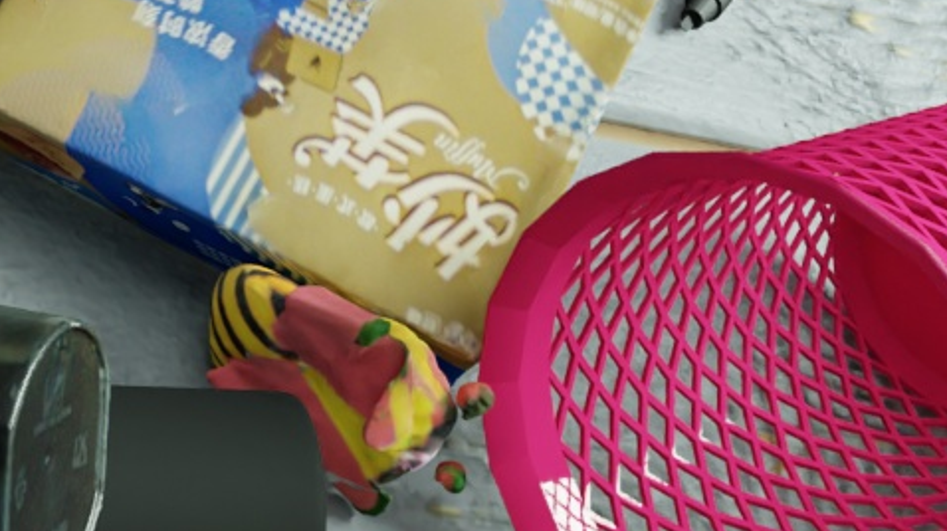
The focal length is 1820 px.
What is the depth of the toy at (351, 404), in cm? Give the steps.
Edges: (211, 296), (465, 479)
Real span: about 10.3 cm
Apparent span = sqrt((465 - 211)^2 + (479 - 296)^2) = 313 px
Distance = focal length * real span / apparent span = 1820 * 10.3 / 313 = 59.9 cm
